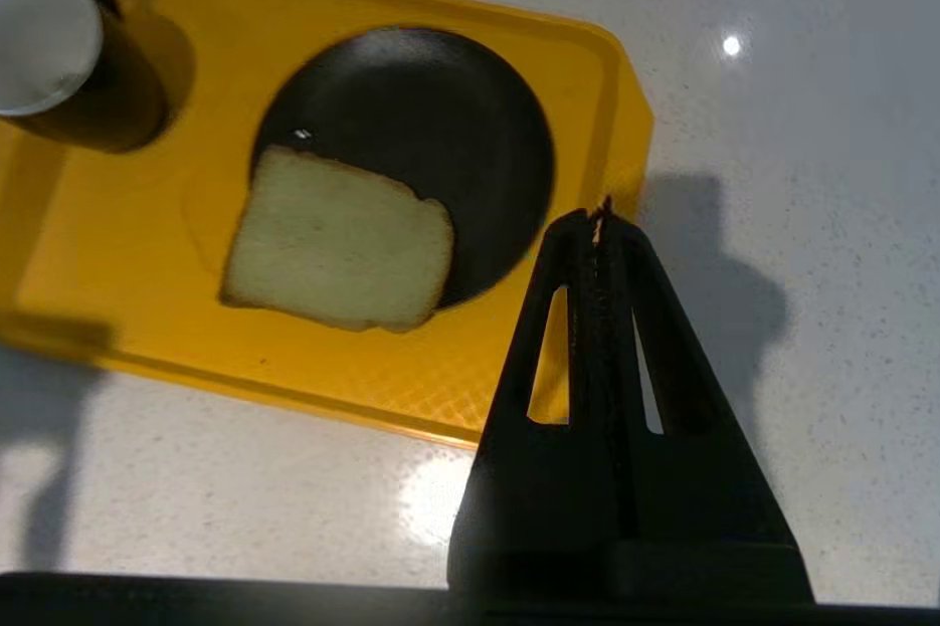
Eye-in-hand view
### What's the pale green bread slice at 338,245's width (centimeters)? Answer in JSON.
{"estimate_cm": 13.4}

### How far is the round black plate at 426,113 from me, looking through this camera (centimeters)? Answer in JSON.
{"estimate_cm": 43.8}

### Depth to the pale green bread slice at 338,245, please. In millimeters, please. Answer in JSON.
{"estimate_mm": 404}

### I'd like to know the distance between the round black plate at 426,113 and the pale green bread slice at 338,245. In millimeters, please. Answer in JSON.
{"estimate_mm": 108}

